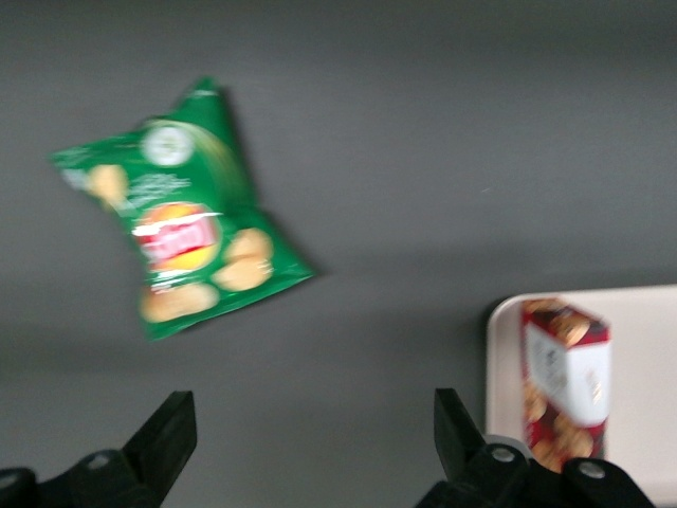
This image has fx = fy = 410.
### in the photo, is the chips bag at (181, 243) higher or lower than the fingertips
higher

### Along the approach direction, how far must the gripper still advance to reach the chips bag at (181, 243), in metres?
0.224 m

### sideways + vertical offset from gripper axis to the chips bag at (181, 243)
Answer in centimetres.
left: 13.5 cm, up: 3.0 cm

